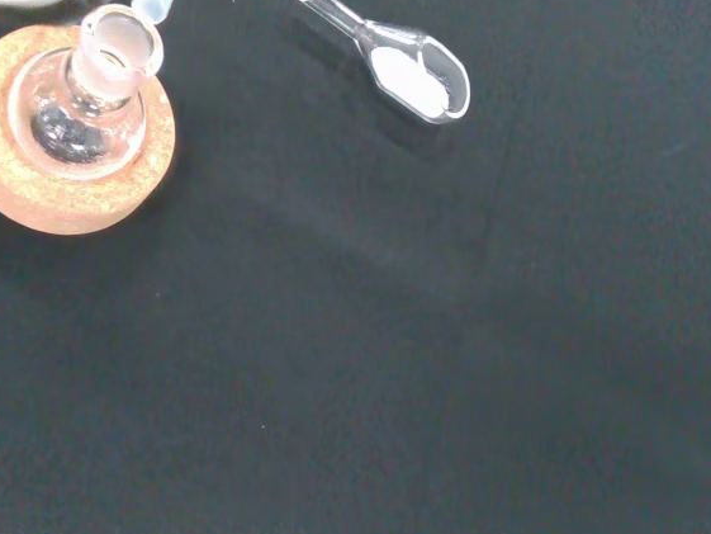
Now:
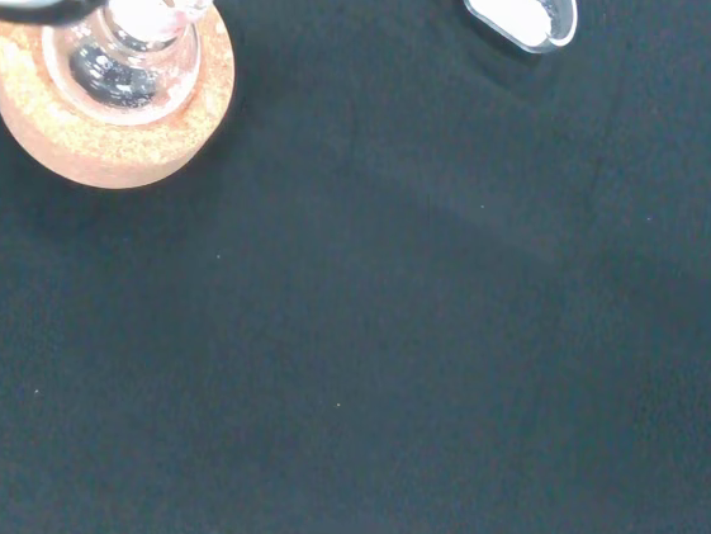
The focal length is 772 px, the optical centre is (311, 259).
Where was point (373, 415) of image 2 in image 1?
[294, 436]
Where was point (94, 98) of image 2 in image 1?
[52, 156]
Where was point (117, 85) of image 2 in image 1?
[72, 145]
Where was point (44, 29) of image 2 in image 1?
[10, 97]
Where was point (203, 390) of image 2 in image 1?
[142, 413]
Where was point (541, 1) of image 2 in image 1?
[439, 80]
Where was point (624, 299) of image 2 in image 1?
[513, 336]
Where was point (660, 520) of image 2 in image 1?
[548, 531]
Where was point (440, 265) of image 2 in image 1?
[354, 305]
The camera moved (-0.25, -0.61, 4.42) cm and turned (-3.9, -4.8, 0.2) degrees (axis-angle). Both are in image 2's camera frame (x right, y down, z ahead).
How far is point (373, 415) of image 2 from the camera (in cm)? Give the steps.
Same point in image 1: (294, 436)
Lens distortion: small
Without the rotation = (294, 436) rotated by (3.9, 4.8, -0.2) degrees = (359, 382)
Shift in y = 382 - 415 = -33 px
Pixels from centre = 382 - 259 = 123 px
Depth = (focal length × move down - pixels from centre × move ahead) / shift = (772 × (-0.61) - 123 × 4.42) / (-33) = (-470.92 - 543.66) / (-33) = -1014.58 / (-33) = 30.7 cm
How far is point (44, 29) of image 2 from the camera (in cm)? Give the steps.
Same point in image 1: (10, 97)
Lens distortion: small
Without the rotation = (10, 97) rotated by (3.9, 4.8, -0.2) degrees = (77, 48)
Shift in x = 77 - 44 = 33 px
Pixels from centre = 77 - 311 = -234 px
Depth = (focal length × move right - pixels from centre × move ahead) / shift = (772 × (-0.25) - (-234) × 4.42) / 33 = (-193 - (-1034.28)) / 33 = 841.28 / 33 = 25.5 cm
